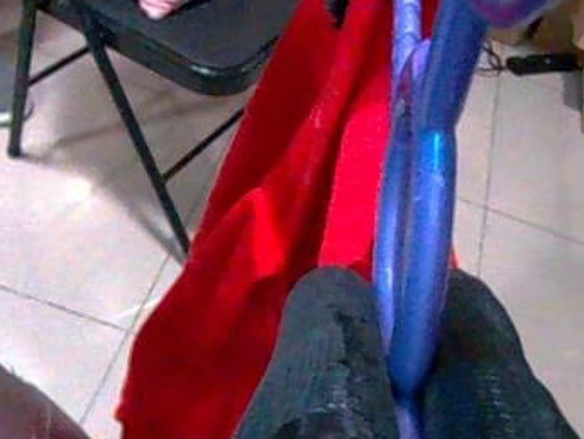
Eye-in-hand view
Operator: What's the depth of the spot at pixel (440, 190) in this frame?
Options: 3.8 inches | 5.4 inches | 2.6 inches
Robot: 2.6 inches
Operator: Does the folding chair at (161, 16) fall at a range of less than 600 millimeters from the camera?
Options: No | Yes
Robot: No
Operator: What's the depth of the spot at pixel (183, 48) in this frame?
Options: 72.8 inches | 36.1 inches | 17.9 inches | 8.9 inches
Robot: 36.1 inches
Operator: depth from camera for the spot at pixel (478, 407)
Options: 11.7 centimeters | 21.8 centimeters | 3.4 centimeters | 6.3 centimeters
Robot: 6.3 centimeters
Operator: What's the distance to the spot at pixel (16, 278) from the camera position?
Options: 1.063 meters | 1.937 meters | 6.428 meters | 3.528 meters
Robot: 1.063 meters
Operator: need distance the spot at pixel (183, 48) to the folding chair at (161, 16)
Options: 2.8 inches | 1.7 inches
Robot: 2.8 inches
